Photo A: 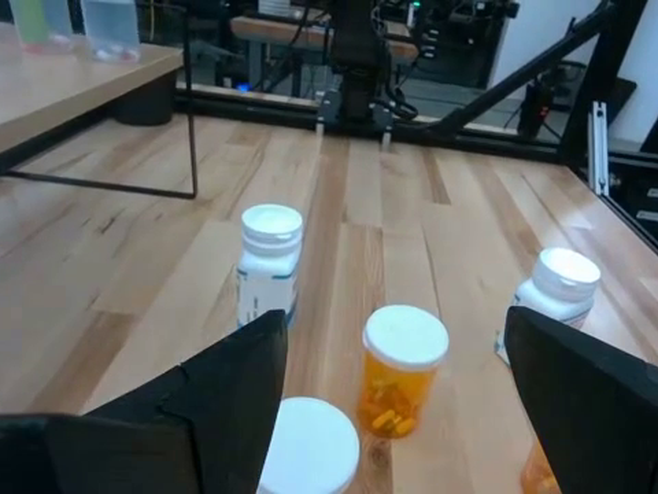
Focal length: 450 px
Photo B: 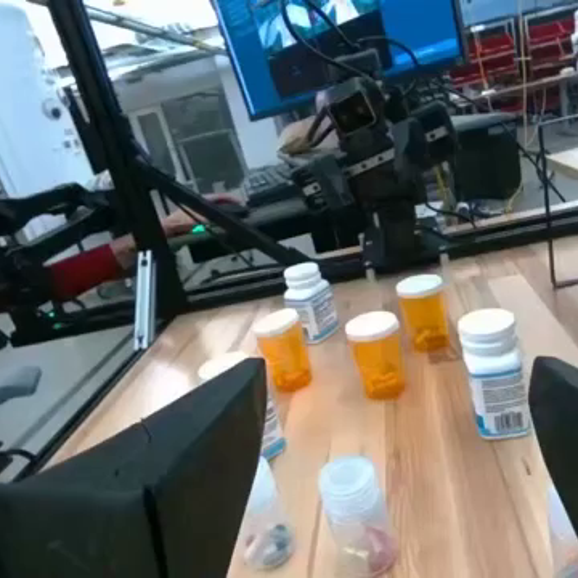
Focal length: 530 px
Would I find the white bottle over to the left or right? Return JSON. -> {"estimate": "right"}
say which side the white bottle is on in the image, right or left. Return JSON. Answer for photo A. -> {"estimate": "right"}
